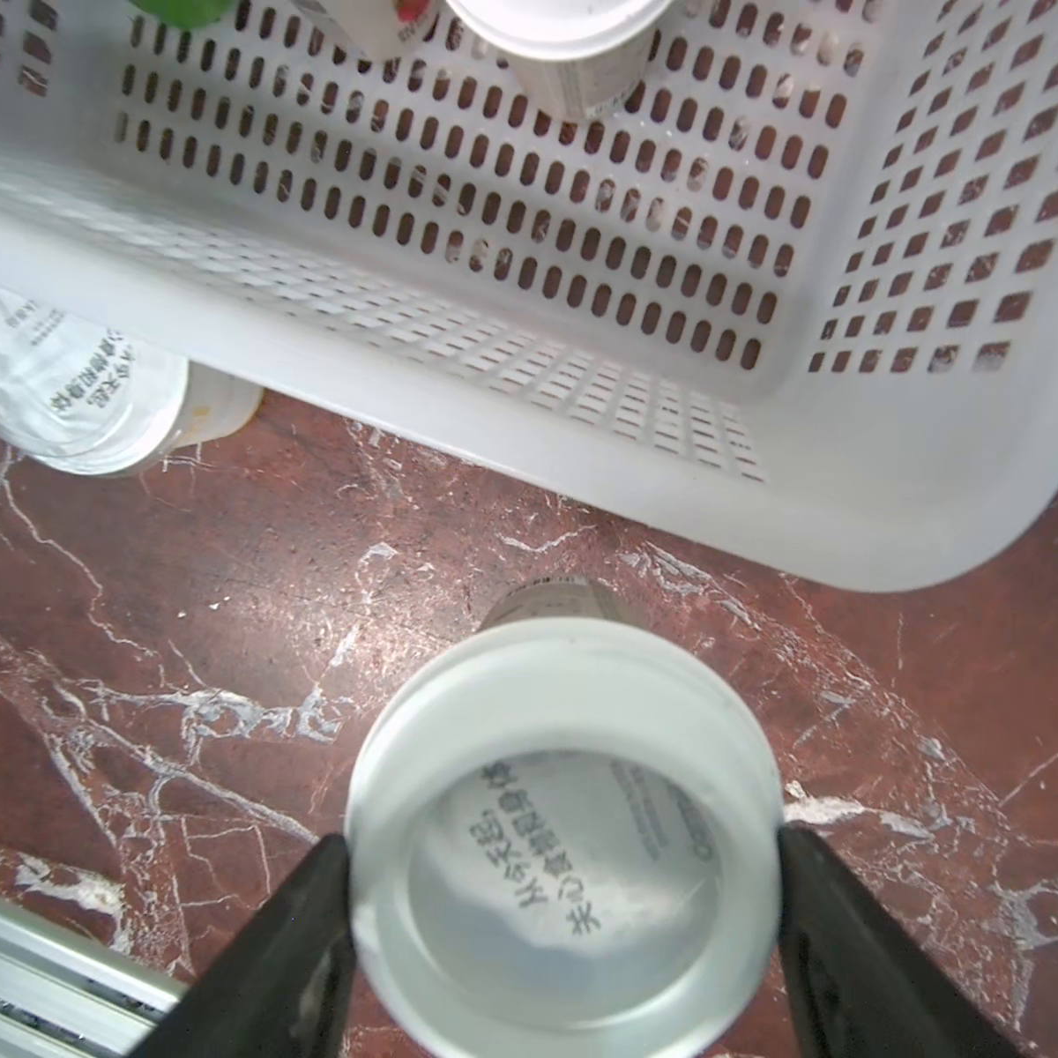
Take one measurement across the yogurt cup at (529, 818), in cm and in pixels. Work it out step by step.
Real size ≈ 6.3 cm
Edge pixels: (346, 818), (780, 818)
Apparent size = 780 − 346 = 434 px
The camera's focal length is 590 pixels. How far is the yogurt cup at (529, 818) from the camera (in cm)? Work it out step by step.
Distance from the camera = focal length × real size ÷ apparent size = 590 × 6.3 ÷ 434 = 8.6 cm
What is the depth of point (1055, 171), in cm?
12.9
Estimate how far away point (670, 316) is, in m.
0.21
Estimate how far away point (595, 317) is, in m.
0.22
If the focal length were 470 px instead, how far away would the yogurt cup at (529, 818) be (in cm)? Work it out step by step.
Distance from the camera = focal length × real size ÷ apparent size = 470 × 6.3 ÷ 434 = 6.8 cm
